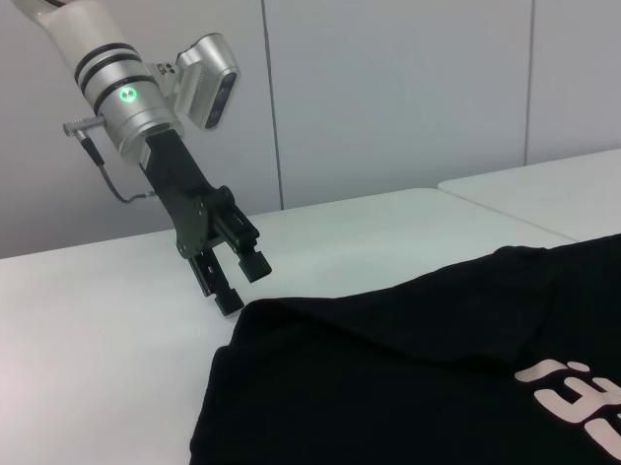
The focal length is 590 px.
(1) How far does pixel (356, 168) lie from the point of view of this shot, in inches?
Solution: Around 35 inches.
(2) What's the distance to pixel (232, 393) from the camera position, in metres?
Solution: Around 0.39 metres.
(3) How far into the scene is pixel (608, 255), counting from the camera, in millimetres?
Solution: Around 560 millimetres.
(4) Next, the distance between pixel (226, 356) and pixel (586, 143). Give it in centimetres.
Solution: Around 81 centimetres.
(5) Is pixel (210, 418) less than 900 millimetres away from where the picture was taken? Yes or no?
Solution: Yes.
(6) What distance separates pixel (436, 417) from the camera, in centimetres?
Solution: Around 35 centimetres.
